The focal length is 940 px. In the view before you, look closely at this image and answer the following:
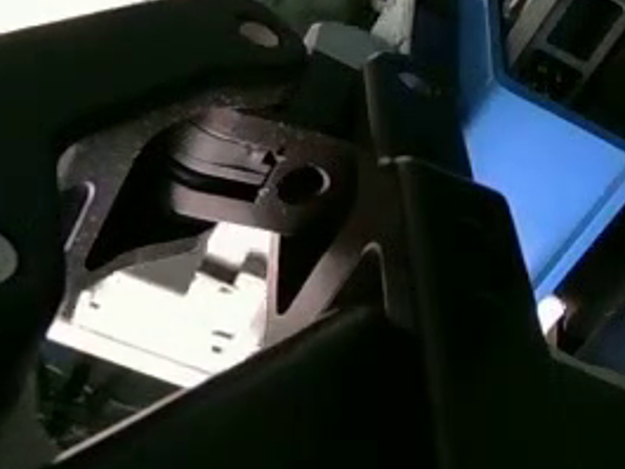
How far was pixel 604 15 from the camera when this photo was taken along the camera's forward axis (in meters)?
0.121

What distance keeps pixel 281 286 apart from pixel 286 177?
0.045 feet

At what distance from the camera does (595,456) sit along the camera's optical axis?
81 millimetres

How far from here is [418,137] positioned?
0.353 feet

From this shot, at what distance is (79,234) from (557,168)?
0.207 feet

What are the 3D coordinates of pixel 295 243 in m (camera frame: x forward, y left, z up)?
(0.113, 0.002, -0.001)

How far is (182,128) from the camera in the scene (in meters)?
0.104

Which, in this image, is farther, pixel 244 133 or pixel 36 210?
pixel 244 133

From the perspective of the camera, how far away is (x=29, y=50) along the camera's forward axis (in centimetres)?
9.2

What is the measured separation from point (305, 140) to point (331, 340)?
0.105 feet

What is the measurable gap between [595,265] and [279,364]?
6.7 cm

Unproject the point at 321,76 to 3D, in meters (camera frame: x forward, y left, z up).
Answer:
(0.117, -0.001, 0.020)

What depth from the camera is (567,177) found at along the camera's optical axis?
0.125 m

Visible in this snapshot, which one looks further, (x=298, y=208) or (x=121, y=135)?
(x=298, y=208)

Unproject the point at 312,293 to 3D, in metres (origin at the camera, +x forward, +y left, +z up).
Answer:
(0.106, 0.000, -0.006)

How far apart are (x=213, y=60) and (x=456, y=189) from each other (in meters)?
0.030

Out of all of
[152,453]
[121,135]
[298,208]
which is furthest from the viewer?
[298,208]

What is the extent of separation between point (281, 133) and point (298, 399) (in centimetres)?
4.0

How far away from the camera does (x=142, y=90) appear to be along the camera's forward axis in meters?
0.093

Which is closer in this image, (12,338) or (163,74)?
(12,338)

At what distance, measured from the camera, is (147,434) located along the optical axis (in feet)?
0.231

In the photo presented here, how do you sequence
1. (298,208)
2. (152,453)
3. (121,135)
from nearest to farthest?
(152,453)
(121,135)
(298,208)

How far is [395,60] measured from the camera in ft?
0.394
